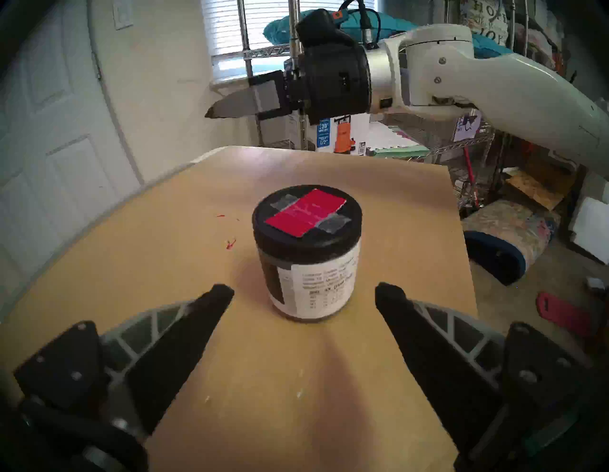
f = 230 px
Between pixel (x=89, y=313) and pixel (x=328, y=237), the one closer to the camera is pixel (x=328, y=237).
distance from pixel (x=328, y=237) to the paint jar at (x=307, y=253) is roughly 15 mm
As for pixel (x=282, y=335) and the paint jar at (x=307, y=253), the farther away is pixel (x=282, y=335).
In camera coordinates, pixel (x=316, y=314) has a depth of 163 mm.
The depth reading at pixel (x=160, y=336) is 69 mm.
